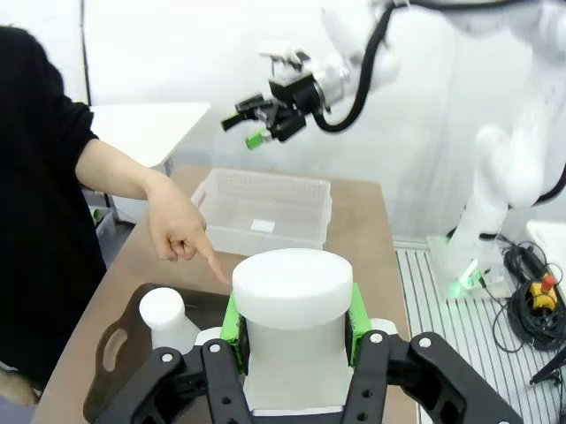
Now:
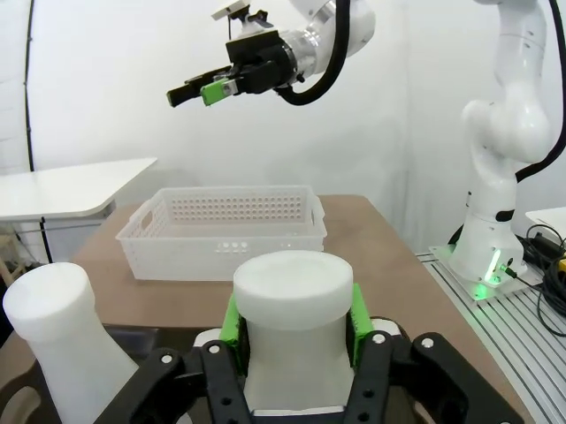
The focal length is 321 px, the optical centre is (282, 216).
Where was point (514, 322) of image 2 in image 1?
[470, 323]
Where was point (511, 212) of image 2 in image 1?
[494, 235]
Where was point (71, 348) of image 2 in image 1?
[174, 327]
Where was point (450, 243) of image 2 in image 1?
[447, 236]
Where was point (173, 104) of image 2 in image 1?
[224, 129]
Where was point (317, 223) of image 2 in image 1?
[323, 227]
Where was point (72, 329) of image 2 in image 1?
[176, 321]
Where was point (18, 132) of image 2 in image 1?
[75, 69]
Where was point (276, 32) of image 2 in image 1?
[310, 75]
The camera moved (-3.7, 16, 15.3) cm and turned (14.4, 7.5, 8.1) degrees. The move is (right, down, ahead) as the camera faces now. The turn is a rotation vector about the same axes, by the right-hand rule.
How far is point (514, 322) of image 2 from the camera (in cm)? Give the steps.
Same point in image 1: (470, 323)
Lens distortion: too large to triangulate
Depth by eye ~ 49.8 cm
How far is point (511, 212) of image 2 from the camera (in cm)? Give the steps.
Same point in image 1: (494, 235)
Lens distortion: too large to triangulate
Depth by eye ~ 56.0 cm
